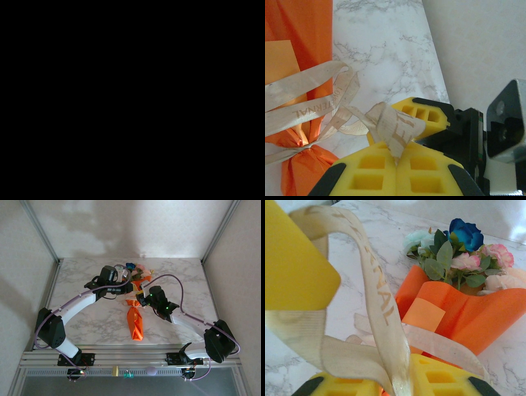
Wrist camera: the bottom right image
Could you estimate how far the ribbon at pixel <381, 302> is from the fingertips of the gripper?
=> It's 4.2 cm.
